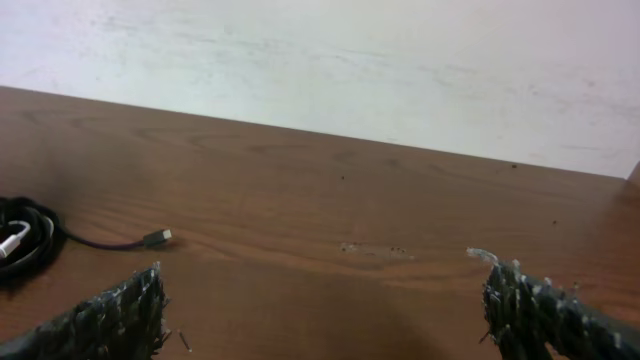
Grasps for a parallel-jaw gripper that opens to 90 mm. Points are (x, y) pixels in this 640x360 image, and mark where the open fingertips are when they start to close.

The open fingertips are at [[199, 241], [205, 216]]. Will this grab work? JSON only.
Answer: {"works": false, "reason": "misses"}

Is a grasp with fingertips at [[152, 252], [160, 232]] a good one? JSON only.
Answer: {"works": true}

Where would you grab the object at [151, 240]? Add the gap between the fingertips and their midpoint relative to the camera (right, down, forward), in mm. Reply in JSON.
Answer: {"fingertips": [[147, 260], [163, 226]], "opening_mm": 49, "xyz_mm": [-160, 63, 321]}

